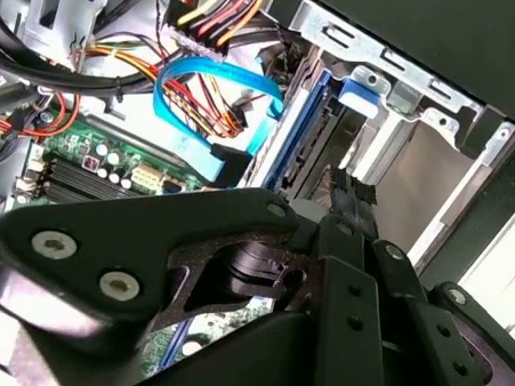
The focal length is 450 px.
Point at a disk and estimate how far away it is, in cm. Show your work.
Pixel: (356, 96)
Edges: (342, 89), (377, 108)
Apparent size = sqrt((377 - 342)**2 + (108 - 89)**2) = 40 px
Actual size ~ 1.7 cm
Depth = focal length * actual size / apparent size = 450 * 1.7 / 40 = 19.1 cm
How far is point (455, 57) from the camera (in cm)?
17.1
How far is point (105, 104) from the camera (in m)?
0.333
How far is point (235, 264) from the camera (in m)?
0.109
